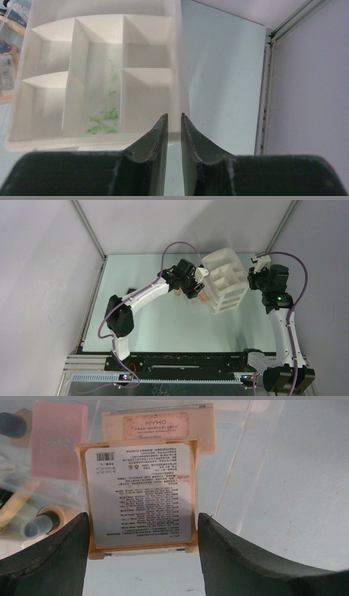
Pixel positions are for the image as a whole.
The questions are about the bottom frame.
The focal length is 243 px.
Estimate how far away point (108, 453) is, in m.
0.136
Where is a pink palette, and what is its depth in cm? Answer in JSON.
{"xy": [58, 437], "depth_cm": 23.4}
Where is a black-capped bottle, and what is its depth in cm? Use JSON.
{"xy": [11, 425], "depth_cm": 23.5}
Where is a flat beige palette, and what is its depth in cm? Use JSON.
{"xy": [141, 496], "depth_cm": 14.1}
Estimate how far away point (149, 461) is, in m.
0.136
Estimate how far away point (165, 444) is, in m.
0.134
